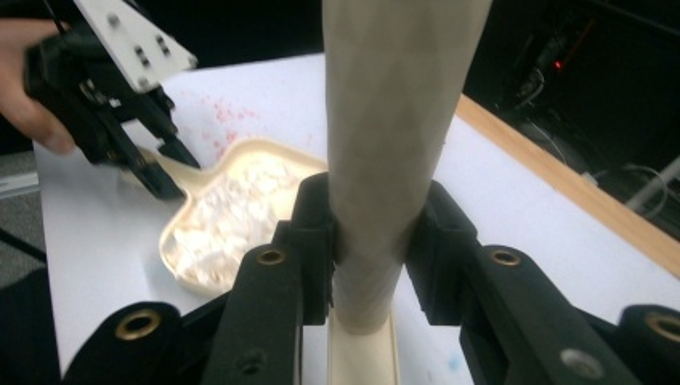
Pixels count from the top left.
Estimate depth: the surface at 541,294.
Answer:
6.0cm
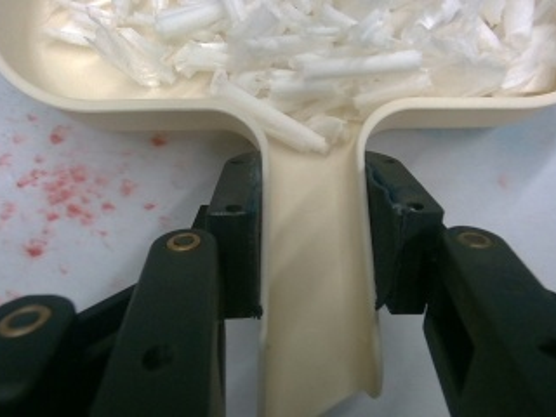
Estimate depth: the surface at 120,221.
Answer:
12.1cm
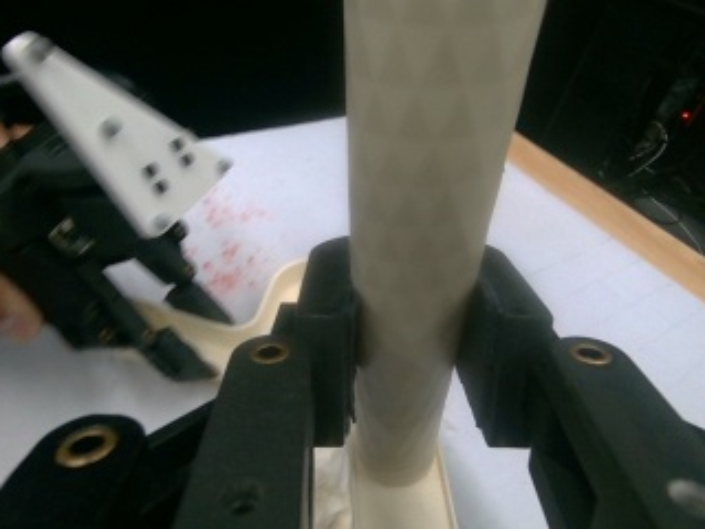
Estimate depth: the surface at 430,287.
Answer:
7.9cm
